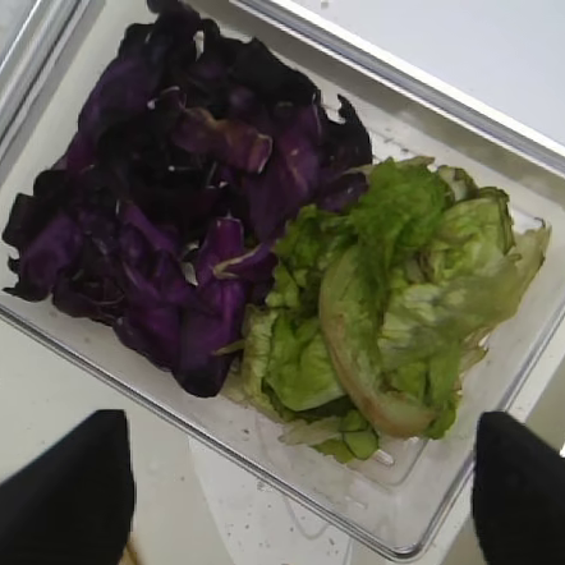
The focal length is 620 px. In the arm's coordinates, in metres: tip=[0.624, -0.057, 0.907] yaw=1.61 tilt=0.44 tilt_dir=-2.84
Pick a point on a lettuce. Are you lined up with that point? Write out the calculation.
Lettuce: pixel (403, 294)
Going straight down, the gripper lands at: (333, 398)
Offset right in the image ≈ 0.023 m
Offset up in the image ≈ 0.036 m
Image right, in the arm's axes = (cos(yaw), sin(yaw)) = (cos(1.61), sin(1.61)) = (-0.039, 0.999)
Image up, in the arm's axes = (-sin(yaw), cos(yaw)) = (-0.999, -0.039)
Move = offset right × image right + offset up × image up = 0.023 × (-0.039, 0.999) + 0.036 × (-0.999, -0.039) = (-0.037, 0.022) m
Target = tip + move = (0.624, -0.057) + (-0.037, 0.022) = (0.587, -0.035) m
Length of the move = √((-0.037)² + 0.022²) = 0.043 m
Lined up (within 0.02 m)? 0.043 ≥ 0.02, so no
